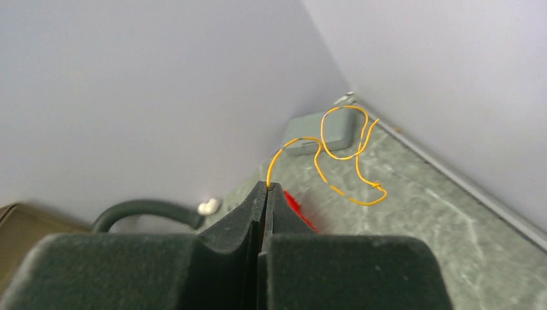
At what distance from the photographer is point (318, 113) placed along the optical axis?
806 mm

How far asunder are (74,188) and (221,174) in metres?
0.39

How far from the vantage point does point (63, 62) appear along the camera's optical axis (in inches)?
22.98

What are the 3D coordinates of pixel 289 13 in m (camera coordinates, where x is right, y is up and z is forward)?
(0.028, 0.338, 0.674)

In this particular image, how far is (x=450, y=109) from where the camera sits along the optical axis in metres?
0.43

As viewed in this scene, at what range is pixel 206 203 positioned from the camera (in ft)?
2.89

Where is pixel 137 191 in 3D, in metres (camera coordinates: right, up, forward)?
(-0.409, -0.109, 0.809)

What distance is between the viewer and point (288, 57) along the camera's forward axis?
0.74 meters

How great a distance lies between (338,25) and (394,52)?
17.6cm

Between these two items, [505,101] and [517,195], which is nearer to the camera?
[505,101]

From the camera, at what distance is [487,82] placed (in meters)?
0.32

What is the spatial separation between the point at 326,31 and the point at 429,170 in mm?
397

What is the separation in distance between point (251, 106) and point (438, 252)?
55.4cm

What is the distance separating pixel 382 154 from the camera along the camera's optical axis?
663 millimetres

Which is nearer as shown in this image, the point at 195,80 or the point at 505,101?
the point at 505,101

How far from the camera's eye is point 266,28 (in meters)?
0.68

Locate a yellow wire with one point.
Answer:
[376,185]

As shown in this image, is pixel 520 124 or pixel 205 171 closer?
pixel 520 124
